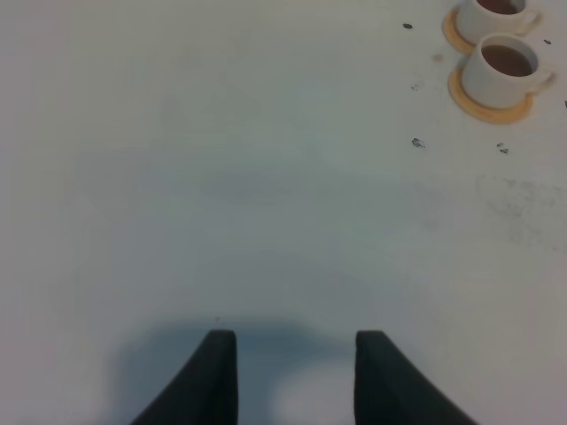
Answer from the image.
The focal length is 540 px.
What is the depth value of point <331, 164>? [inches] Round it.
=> about 16 in
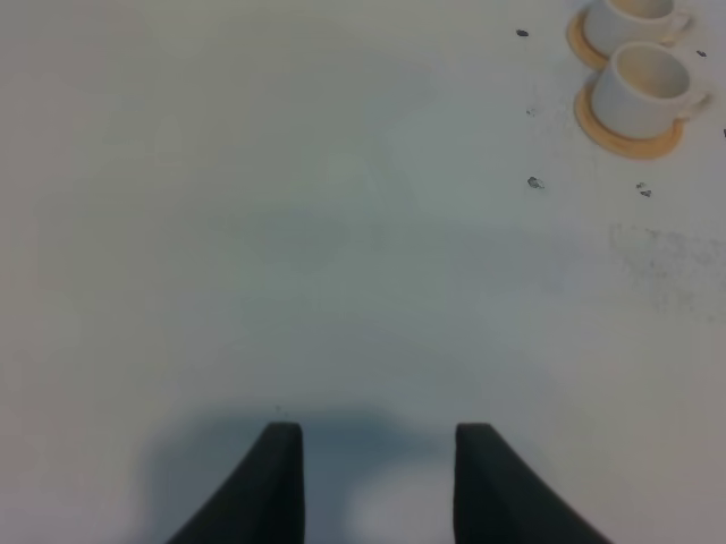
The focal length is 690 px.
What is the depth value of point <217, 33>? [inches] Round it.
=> about 19 in
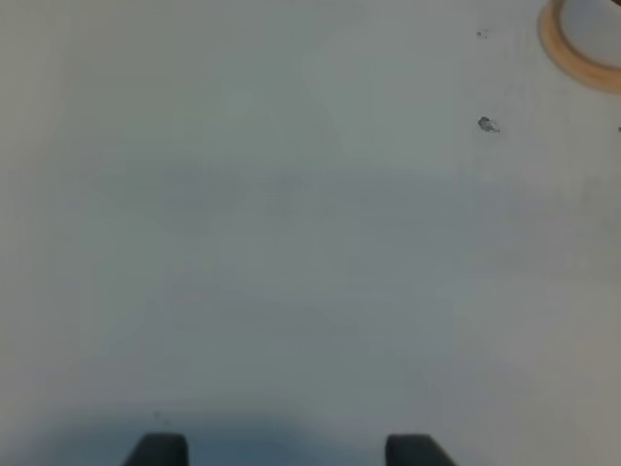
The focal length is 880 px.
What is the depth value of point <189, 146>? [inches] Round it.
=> about 16 in
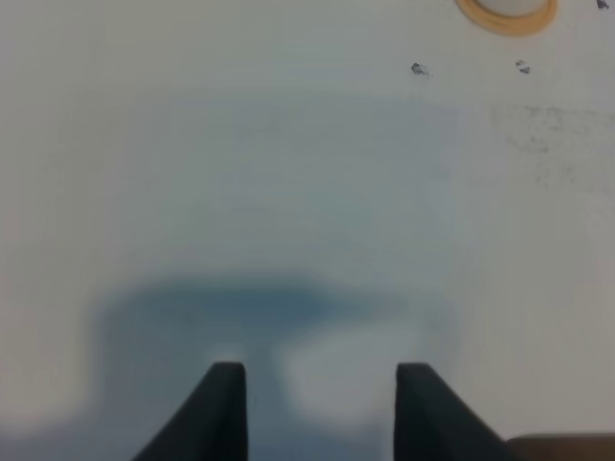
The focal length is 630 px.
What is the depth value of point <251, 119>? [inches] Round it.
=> about 15 in
